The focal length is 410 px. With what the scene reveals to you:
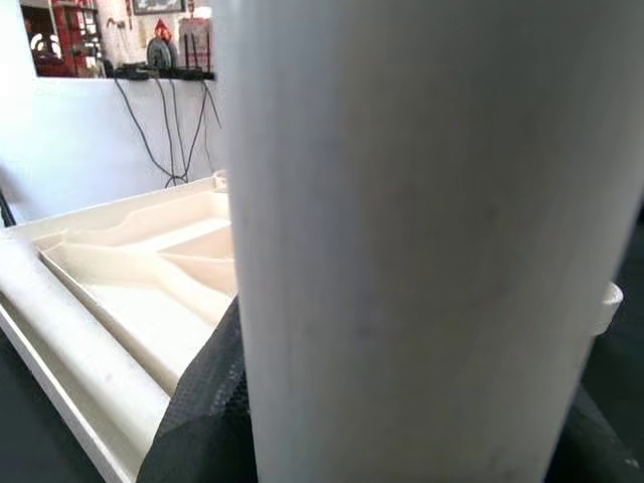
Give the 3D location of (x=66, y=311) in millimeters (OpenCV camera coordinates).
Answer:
(-185, 52, 288)

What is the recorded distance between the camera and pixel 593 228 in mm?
49

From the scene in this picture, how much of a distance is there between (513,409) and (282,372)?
0.109ft

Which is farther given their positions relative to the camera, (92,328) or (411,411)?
(92,328)

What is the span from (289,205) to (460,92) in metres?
0.022

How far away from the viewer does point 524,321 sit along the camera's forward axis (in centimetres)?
5.1

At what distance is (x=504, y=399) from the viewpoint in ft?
0.185

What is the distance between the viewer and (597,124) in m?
0.043

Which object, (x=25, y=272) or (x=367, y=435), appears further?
(x=25, y=272)

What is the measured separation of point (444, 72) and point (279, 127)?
1.8 cm

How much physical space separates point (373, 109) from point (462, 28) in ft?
0.036

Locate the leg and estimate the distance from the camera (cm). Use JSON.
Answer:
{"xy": [423, 243], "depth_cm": 4.6}

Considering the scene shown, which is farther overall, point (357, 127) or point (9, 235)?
point (9, 235)

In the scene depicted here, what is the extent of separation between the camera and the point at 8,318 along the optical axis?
0.282 metres

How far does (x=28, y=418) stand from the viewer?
247mm

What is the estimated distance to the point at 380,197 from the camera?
0.147 feet

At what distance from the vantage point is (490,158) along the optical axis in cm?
4.3

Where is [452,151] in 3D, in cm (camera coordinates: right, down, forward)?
(1.3, -0.9, 4.3)
